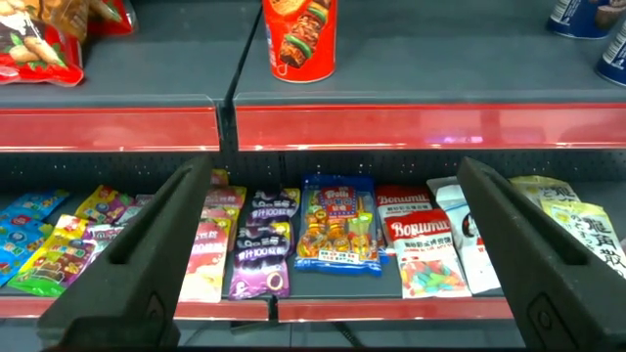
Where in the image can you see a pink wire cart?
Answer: not in this picture
Find out if the point at column 381, row 262 is farther than 200 centimetres from the camera
Write 1 for yes and 0 for no.
Answer: 0
Can the camera see the colourful sweet packets right now? Write 1 for yes and 0 for no.
Answer: 1
